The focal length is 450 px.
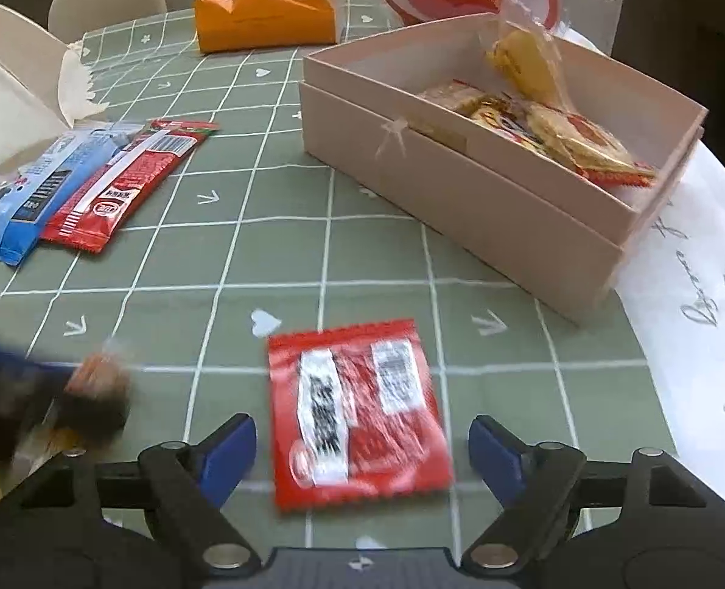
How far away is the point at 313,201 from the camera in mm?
253

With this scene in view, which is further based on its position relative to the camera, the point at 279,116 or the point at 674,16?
the point at 674,16

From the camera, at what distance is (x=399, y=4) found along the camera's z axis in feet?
1.432

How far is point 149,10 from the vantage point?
0.969 metres

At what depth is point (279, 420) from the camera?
15.7 centimetres

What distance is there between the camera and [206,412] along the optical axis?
17.0 centimetres

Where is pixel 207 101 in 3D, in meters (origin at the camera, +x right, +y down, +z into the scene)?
(-0.132, -0.167, 0.350)

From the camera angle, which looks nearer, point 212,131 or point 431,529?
point 431,529

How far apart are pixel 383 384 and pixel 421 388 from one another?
0.046 ft

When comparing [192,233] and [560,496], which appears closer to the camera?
[560,496]

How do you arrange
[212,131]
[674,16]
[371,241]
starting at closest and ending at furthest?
[371,241] → [212,131] → [674,16]

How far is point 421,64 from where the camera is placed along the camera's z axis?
11.82 inches

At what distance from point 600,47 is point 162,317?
141.7cm

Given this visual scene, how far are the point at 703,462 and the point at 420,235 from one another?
0.179 meters

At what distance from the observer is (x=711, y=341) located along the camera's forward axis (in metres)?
0.187

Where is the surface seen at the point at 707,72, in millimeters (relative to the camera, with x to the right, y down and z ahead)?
(1601, -1060, 1462)

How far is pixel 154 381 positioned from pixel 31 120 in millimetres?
299

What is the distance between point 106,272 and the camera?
0.224m

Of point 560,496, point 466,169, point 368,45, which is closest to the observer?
point 560,496

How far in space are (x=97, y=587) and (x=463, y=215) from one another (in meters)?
0.201

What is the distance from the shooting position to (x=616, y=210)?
145mm

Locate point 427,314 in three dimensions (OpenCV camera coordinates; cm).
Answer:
(2.9, 0.9, 19.9)

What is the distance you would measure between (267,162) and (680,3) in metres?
2.389
